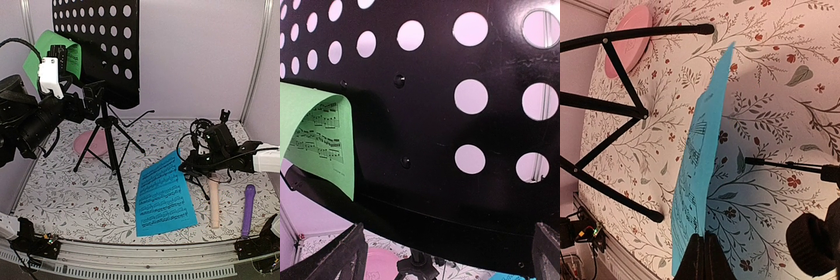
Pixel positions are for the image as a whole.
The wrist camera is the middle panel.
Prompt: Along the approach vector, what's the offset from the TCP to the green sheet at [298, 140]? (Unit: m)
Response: approximately 0.129 meters

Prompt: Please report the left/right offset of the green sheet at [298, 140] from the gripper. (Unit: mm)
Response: 202 millimeters left

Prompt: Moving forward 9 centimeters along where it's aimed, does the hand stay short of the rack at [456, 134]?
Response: no

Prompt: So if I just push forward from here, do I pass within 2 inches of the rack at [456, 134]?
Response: yes

